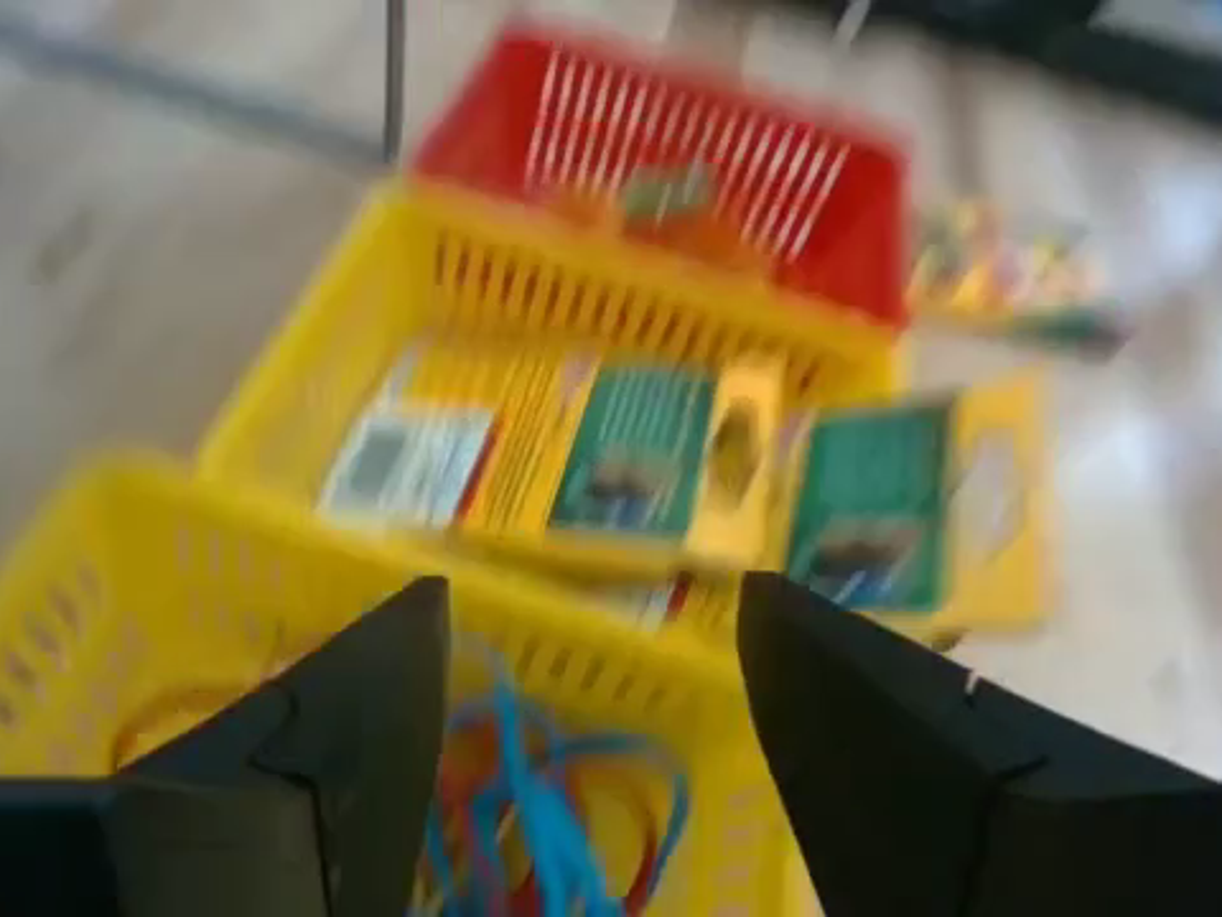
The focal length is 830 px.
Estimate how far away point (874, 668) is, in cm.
7.7
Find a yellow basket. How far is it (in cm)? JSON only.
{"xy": [171, 584], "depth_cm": 18.6}
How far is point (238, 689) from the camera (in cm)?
19.7
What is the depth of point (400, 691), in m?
0.08
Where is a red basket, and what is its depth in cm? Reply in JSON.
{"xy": [571, 113], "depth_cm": 32.0}
